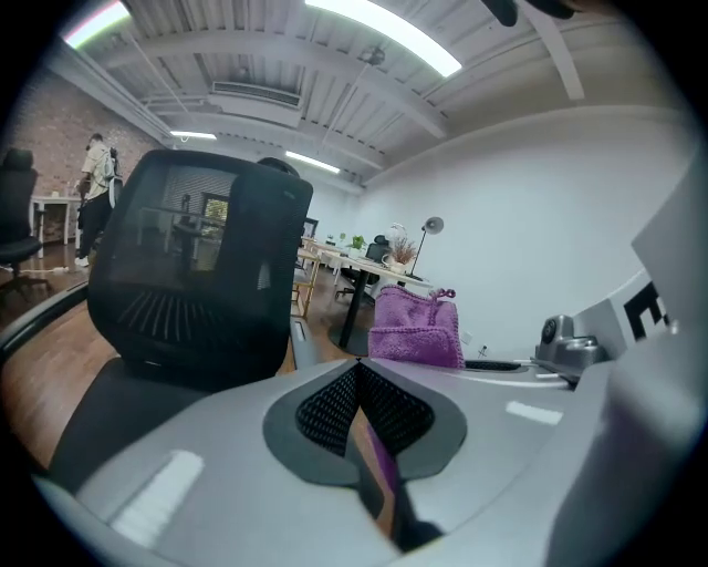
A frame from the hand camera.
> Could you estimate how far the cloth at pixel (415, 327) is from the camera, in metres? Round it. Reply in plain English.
In camera coordinates, the cloth at pixel (415, 327) has a depth of 0.1 metres.
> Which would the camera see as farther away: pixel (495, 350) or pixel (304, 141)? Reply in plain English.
For pixel (495, 350) versus pixel (304, 141), the deeper object is pixel (304, 141).
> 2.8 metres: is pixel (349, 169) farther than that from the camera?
Yep
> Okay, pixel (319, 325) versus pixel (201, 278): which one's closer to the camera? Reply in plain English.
Of pixel (319, 325) and pixel (201, 278), the camera is closer to pixel (201, 278).
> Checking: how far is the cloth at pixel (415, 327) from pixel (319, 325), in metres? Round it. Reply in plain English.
The segment joining the cloth at pixel (415, 327) and pixel (319, 325) has a length of 1.7 metres.
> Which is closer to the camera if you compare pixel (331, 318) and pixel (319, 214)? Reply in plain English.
Depth-wise, of pixel (331, 318) and pixel (319, 214), the nearer is pixel (331, 318).
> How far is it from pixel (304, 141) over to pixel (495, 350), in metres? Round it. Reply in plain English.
The vector from pixel (304, 141) to pixel (495, 350) has a length of 4.8 metres.
